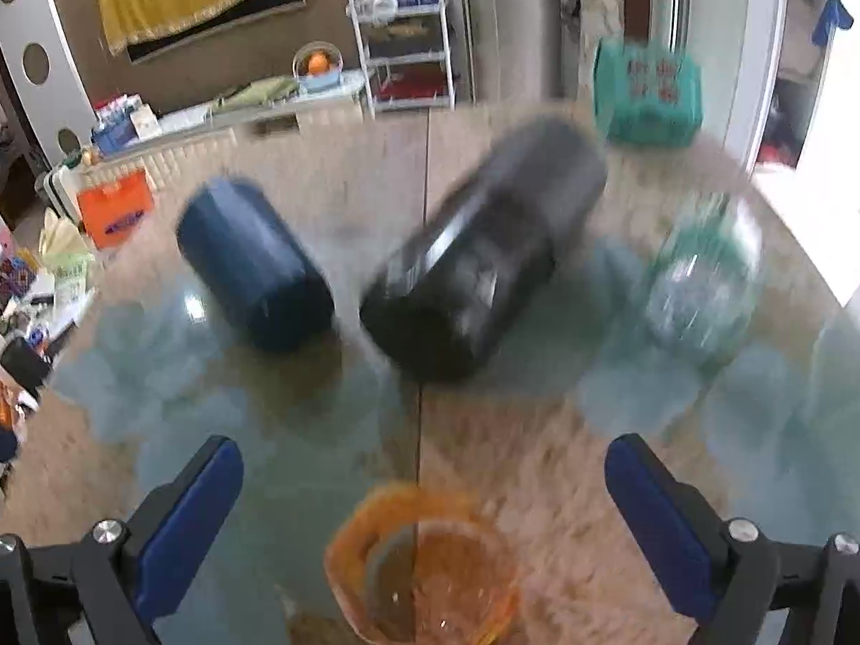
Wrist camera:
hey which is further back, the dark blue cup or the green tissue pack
The green tissue pack.
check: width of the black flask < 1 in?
no
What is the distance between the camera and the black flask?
It's about 7.5 in away.
